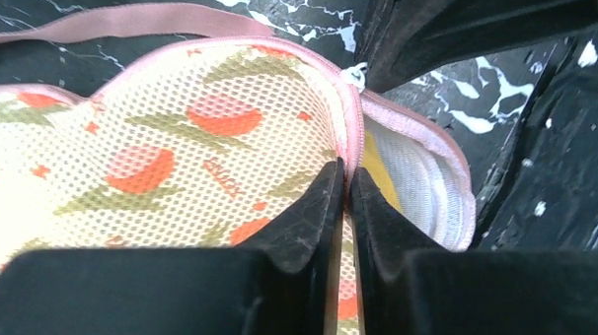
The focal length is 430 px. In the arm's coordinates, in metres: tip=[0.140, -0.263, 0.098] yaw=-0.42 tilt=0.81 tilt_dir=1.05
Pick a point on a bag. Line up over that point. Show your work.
Bag: pixel (164, 164)
Going straight down, the gripper lands at: (333, 142)
Error right in the picture ≈ -0.074 m
Error up in the picture ≈ -0.002 m
Picture right, in the arm's axes = (cos(yaw), sin(yaw)) = (cos(-0.42), sin(-0.42)) = (0.913, -0.408)
Picture up, in the arm's axes = (-sin(yaw), cos(yaw)) = (0.408, 0.913)
Move = error right × picture right + error up × picture up = -0.074 × (0.913, -0.408) + (-0.002) × (0.408, 0.913) = (-0.068, 0.028) m
New position = tip + move = (0.140, -0.263) + (-0.068, 0.028) = (0.072, -0.235) m
Length of the move = √((-0.068)² + 0.028²) = 0.074 m
Lined up already (within 0.02 m)? 0.074 ≥ 0.02, so no
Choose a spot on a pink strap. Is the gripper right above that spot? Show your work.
Pink strap: pixel (143, 19)
Going straight down, the gripper lands at: (333, 142)
Error right in the picture ≈ -0.100 m
Error up in the picture ≈ 0.066 m
Picture right, in the arm's axes = (cos(yaw), sin(yaw)) = (cos(-0.42), sin(-0.42)) = (0.913, -0.408)
Picture up, in the arm's axes = (-sin(yaw), cos(yaw)) = (0.408, 0.913)
Move = error right × picture right + error up × picture up = -0.100 × (0.913, -0.408) + 0.066 × (0.408, 0.913) = (-0.064, 0.101) m
New position = tip + move = (0.140, -0.263) + (-0.064, 0.101) = (0.076, -0.162) m
Length of the move = √((-0.064)² + 0.101²) = 0.120 m
Lined up (within 0.02 m)? 0.120 ≥ 0.02, so no
